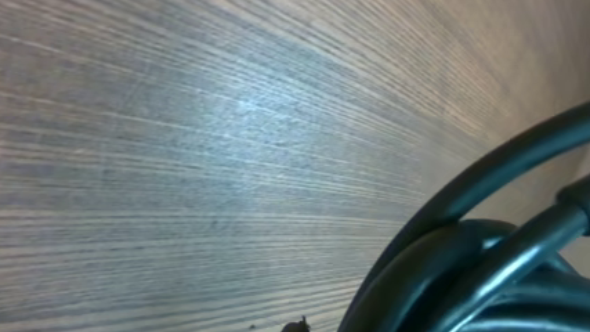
- Looking at this photo, would you say the point at 35,295 is nearer to the camera than the point at 177,266? Return a boolean.
- True
- Tell me the distance from the camera to the point at 388,198. Answer in a sentence.
- Measured from the camera, the point at 388,198 is 12.1 inches away.
- For this photo, is the point at 10,310 or the point at 274,25 closer to the camera? Answer in a sentence.
- Comparing the point at 10,310 and the point at 274,25, the smaller distance from the camera belongs to the point at 10,310.
- Can you measure the point at 388,198 to the point at 195,57? Answer in a sentence.
- The direct distance between the point at 388,198 and the point at 195,57 works out to 7.2 inches.
- What depth does the camera see the point at 236,61 at? Answer in a sentence.
- The camera sees the point at 236,61 at a depth of 7.1 inches.
